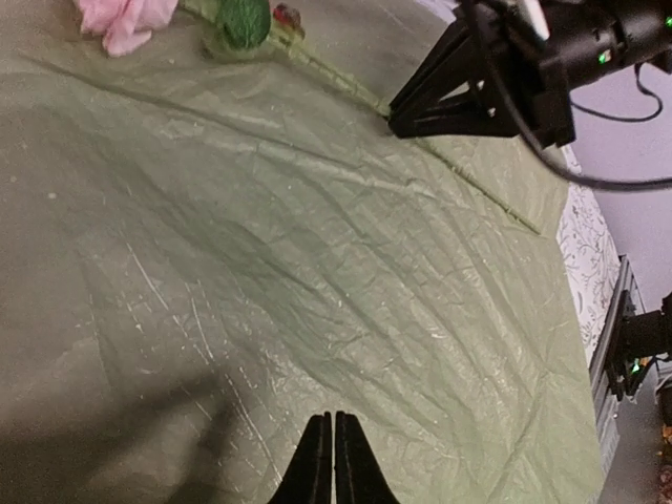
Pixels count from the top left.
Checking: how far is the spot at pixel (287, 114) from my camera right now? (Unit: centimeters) 19.0cm
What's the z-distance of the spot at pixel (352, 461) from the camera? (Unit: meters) 0.068m
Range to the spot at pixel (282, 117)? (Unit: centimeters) 18.8cm
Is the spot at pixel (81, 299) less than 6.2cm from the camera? no
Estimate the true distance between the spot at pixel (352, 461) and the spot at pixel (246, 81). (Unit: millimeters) 189mm
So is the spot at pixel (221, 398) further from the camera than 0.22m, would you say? no
